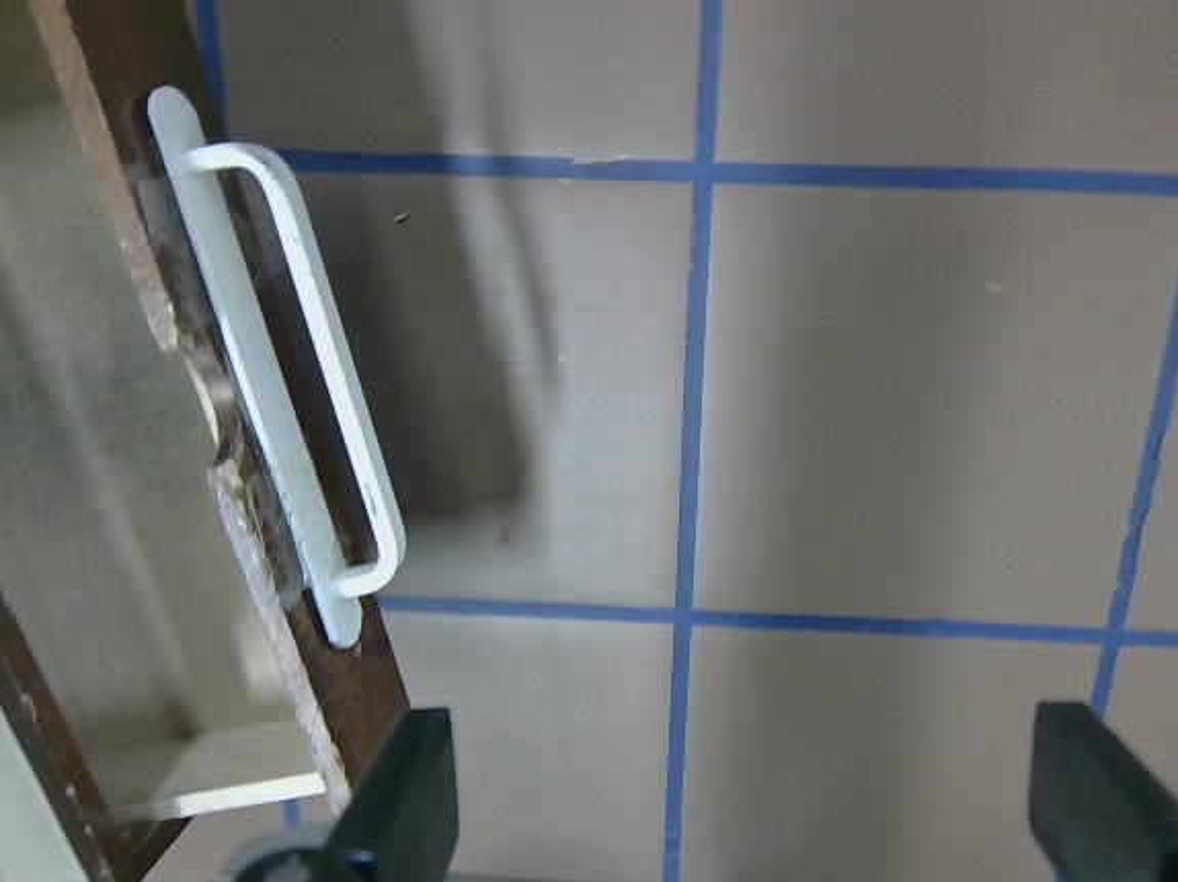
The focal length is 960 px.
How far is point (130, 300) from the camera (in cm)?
38.2
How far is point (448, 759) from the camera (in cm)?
13.9
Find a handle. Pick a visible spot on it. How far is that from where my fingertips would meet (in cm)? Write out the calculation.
Where the fingertips would meet: pixel (742, 721), depth: about 15.9 cm
Handle: pixel (193, 158), depth: about 31.2 cm
Forward = object depth - fingertip depth = 31.2 - 15.9 = 15.3 cm
Right of the fingertips: about -16.7 cm
Down from the fingertips: about -14.6 cm
Straight-line distance = sqrt(forward^2 + right^2 + down^2) = sqrt(15.3^2 + (-16.7)^2 + (-14.6)^2) = 26.9 cm
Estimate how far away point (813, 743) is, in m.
0.552
